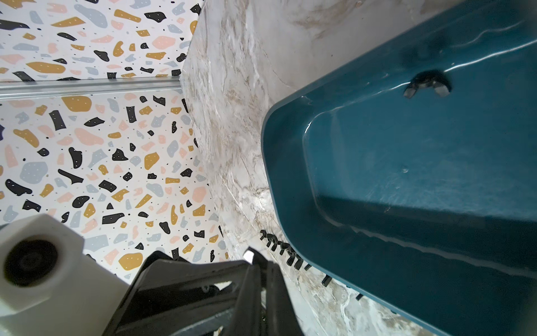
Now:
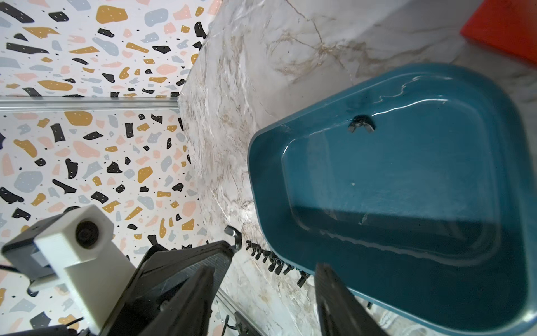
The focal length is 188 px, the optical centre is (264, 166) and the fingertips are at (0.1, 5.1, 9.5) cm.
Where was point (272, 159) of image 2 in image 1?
[291, 140]
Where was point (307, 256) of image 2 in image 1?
[336, 260]
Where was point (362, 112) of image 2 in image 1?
[432, 67]
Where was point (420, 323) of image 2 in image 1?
out of view
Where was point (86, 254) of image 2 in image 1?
[27, 298]
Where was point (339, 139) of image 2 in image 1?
[386, 109]
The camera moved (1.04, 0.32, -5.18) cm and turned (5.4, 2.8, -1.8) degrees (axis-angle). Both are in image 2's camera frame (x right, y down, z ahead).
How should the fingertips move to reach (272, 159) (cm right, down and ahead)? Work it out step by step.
Match in image 1: (291, 140)
Lens distortion: small
Without the rotation = (291, 140) rotated by (-5.4, -2.8, 1.8) degrees = (282, 159)
Shift in x = 282 - 272 = 10 px
Pixels from centre = 282 - 264 = 18 px
Depth = (focal length × move right - pixels from centre × move ahead) / shift = (188 × 1.04 - 18 × (-5.18)) / 10 = (195.52 - (-93.24)) / 10 = 288.76 / 10 = 28.9 cm
Right of the camera = (x - centre x) × depth / focal length = (272 - 264) × 28.9 / 188 = 1.2 cm
Down from the camera = (y - centre y) × depth / focal length = (159 - 166) × 28.9 / 188 = -1.1 cm
From the fingertips = (right, down, depth) - fingertips = (1.2, -1.1, 28.9) - (0.1, 5.1, 9.5) = (1.1, -6.2, 19.4) cm
Between the fingers? no
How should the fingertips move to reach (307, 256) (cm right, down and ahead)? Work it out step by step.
Match in image 1: (336, 260)
Lens distortion: small
Without the rotation = (336, 260) rotated by (-5.4, -2.8, 1.8) degrees = (326, 284)
Shift in y = 284 - 256 = 28 px
Pixels from centre = 284 - 166 = 118 px
Depth = (focal length × move down - pixels from centre × move ahead) / shift = (188 × 0.32 - 118 × (-5.18)) / 28 = (60.16 - (-611.24)) / 28 = 671.4 / 28 = 24.0 cm
Right of the camera ≈ 5.5 cm
Down from the camera ≈ 10.7 cm
From the fingertips = (right, down, depth) - fingertips = (5.5, 10.7, 24.0) - (0.1, 5.1, 9.5) = (5.4, 5.6, 14.5) cm
Between the fingers? no
